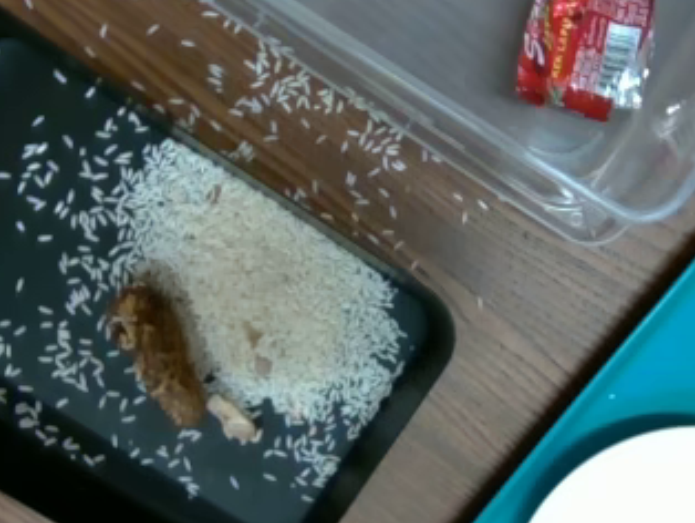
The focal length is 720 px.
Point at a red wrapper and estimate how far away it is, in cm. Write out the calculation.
Position in the image: (589, 23)
Edges: (535, 8), (650, 31)
Size in the image = sqrt((650 - 535)**2 + (31 - 8)**2) = 117 px
Physical size ~ 5.4 cm
Distance = focal length * physical size / size in the image = 720 * 5.4 / 117 = 33.2 cm
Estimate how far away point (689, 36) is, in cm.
34.9
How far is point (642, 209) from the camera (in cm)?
35.9
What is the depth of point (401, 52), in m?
0.345
